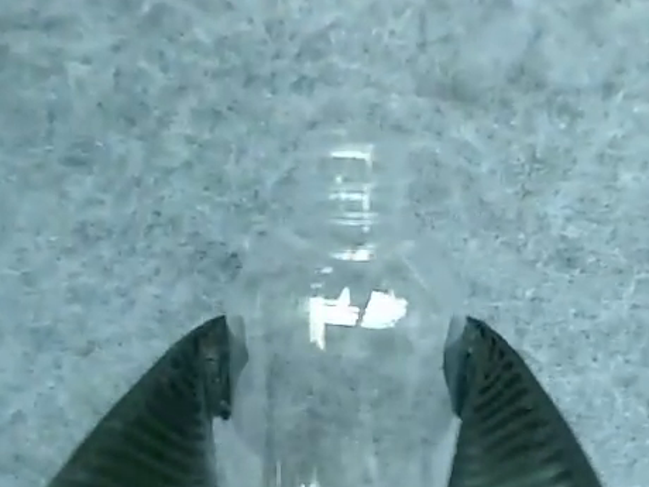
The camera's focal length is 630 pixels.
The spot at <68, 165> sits 0.143 m from the camera.
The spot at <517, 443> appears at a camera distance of 0.090 m.
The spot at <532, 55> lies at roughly 0.139 m from the camera.
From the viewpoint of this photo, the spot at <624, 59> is 0.140 m away.
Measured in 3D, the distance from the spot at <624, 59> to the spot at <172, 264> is 0.113 m.
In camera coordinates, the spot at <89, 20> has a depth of 0.136 m.
